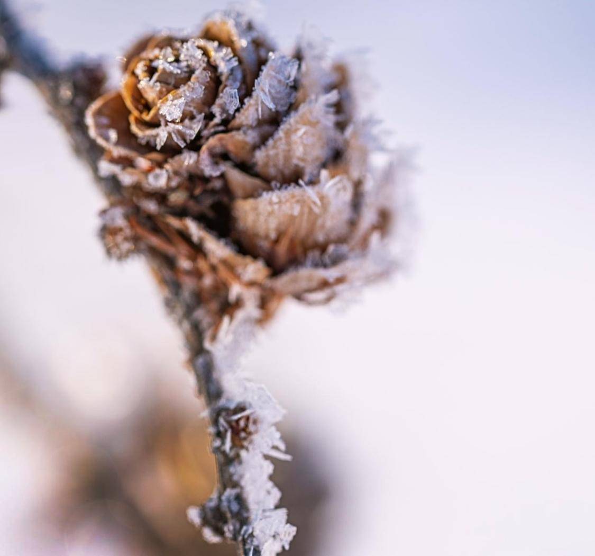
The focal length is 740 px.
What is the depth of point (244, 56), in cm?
4.8
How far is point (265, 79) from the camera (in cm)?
4.7
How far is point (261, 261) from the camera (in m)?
0.06
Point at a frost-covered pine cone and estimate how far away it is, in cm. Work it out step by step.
Position in the image: (244, 168)
Edge pixels: (129, 53), (358, 283)
Size in the image = sqrt((358 - 129)**2 + (283 - 53)**2) = 325 px
Physical size ~ 2.3 cm
Distance = focal length * physical size / size in the image = 740 * 2.3 / 325 = 5.2 cm
